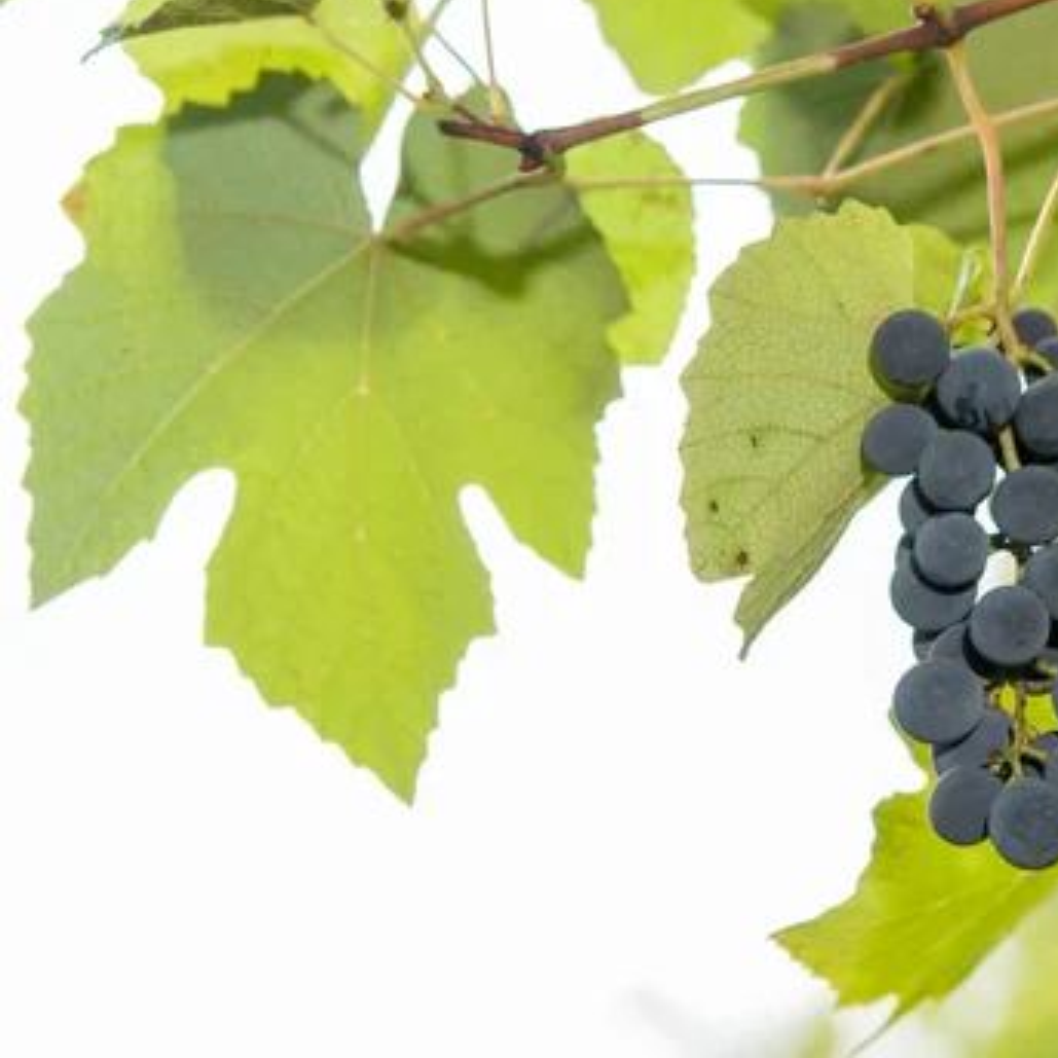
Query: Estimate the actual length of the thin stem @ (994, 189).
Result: 63 millimetres
